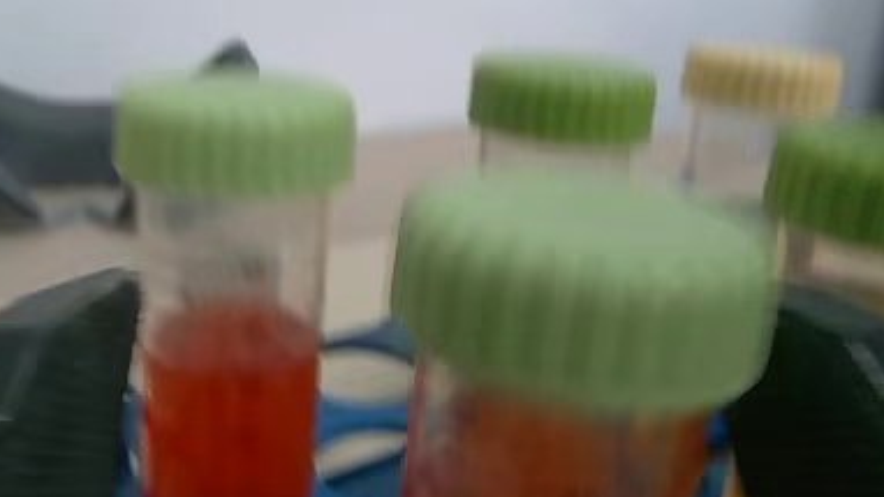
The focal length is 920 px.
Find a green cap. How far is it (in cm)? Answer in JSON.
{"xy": [598, 297], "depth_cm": 6.7}
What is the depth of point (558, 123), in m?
0.16
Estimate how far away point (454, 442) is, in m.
0.08
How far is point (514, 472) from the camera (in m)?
0.08
